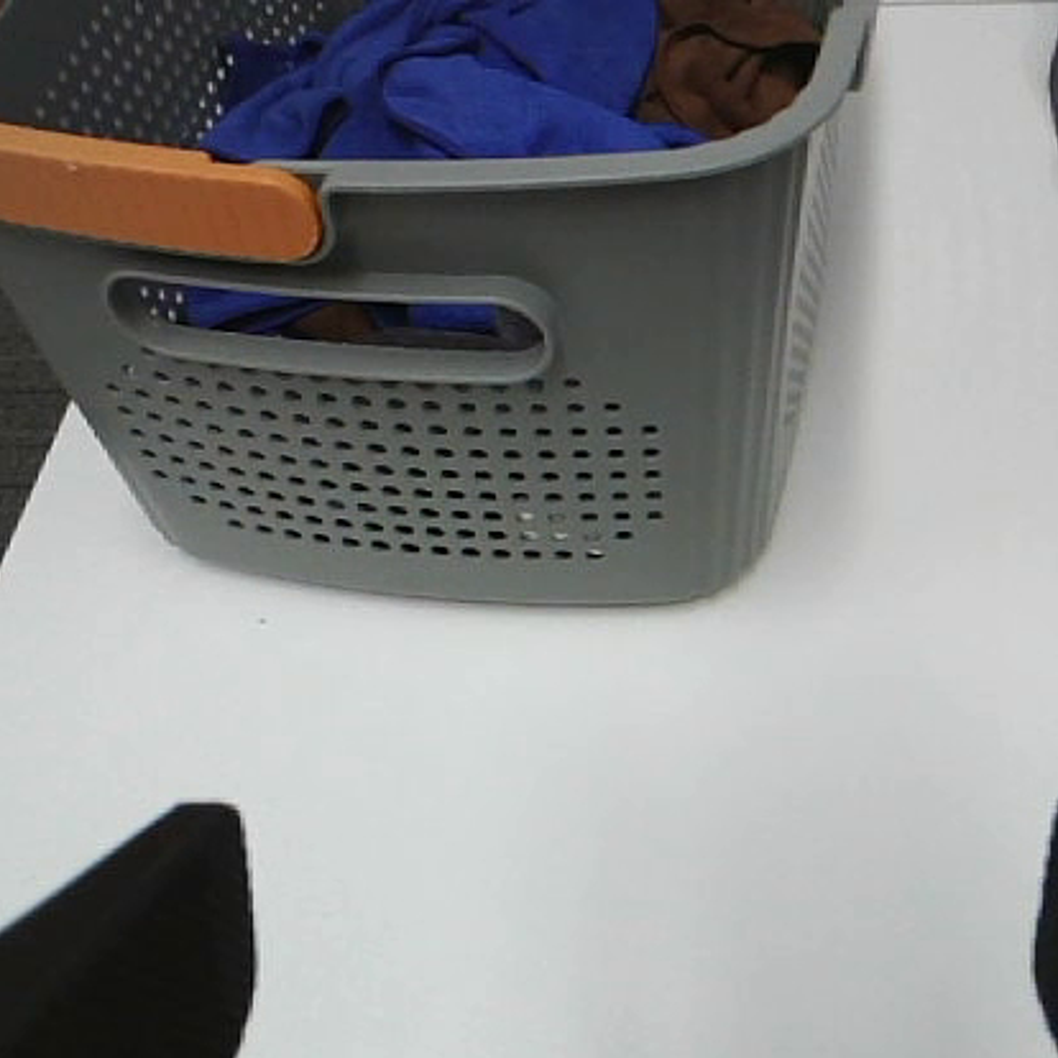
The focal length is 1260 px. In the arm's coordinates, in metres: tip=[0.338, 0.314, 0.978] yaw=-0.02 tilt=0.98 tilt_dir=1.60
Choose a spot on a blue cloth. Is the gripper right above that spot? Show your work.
Blue cloth: at (448, 77)
Spot straight below the gripper: below the image
Offset right in the image: about -0.085 m
Offset up in the image: about 0.398 m
Image right, in the arm's axes = (cos(yaw), sin(yaw)) = (cos(-0.02), sin(-0.02)) = (1.000, -0.020)
Image up, in the arm's axes = (-sin(yaw), cos(yaw)) = (0.020, 1.000)
Move = offset right * image right + offset up * image up = -0.085 * (1.000, -0.020) + 0.398 * (0.020, 1.000) = (-0.077, 0.400) m
Target = tip + move = (0.338, 0.314) + (-0.077, 0.400) = (0.261, 0.714) m
Length of the move = sqrt((-0.077)^2 + 0.400^2) = 0.407 m
Lined up (within 0.02 m)? 0.407 >= 0.02, so no
